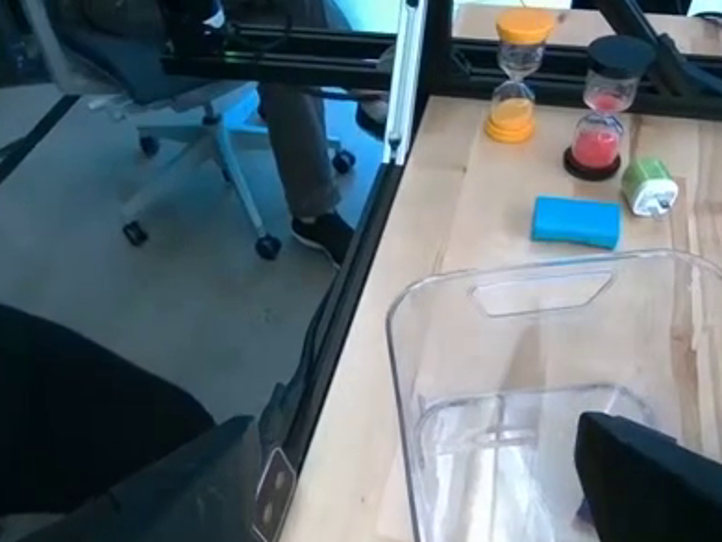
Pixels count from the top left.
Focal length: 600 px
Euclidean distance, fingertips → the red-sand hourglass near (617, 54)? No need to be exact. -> roughly 42 cm
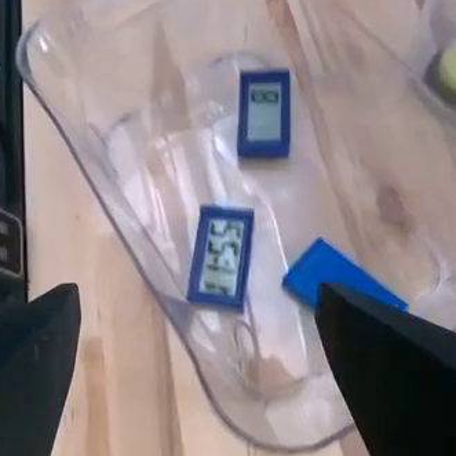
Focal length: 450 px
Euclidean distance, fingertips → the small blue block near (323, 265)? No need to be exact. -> roughly 17 cm
